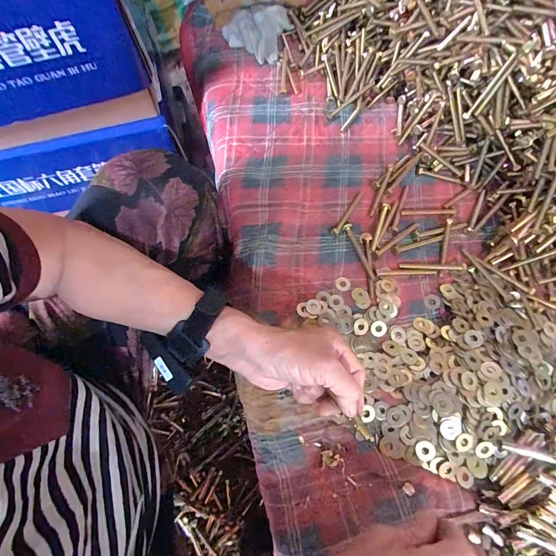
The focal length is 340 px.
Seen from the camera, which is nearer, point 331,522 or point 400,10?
point 331,522

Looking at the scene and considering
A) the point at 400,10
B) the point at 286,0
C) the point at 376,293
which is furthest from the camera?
the point at 286,0

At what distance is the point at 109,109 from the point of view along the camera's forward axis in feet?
1.71

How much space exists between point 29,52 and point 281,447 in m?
0.56

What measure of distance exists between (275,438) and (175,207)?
26.6 centimetres

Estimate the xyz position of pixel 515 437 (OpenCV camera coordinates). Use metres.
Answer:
(0.255, 0.171, 0.361)

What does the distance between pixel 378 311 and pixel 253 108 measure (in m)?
0.36

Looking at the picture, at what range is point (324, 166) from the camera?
0.50m

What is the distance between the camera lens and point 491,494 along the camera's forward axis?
34.6 cm

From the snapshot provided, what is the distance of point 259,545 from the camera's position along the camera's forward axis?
65.7 centimetres

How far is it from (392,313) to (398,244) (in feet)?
0.33

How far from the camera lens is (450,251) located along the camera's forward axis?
45.8 centimetres

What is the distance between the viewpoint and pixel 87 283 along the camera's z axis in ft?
0.96

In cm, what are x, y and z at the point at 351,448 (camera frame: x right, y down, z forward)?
(7.9, 18.2, 35.9)

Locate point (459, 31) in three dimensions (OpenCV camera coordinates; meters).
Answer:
(0.240, -0.326, 0.443)

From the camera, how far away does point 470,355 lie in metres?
0.37

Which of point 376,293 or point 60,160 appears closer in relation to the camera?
point 376,293

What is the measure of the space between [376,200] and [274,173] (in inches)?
5.97

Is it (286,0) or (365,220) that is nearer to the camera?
(365,220)

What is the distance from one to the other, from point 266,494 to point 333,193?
386mm

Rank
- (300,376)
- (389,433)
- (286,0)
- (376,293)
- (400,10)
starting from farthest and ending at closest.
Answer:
(286,0) > (400,10) > (376,293) > (389,433) > (300,376)

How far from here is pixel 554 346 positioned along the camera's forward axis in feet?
1.35

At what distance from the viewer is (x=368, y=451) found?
14.13 inches
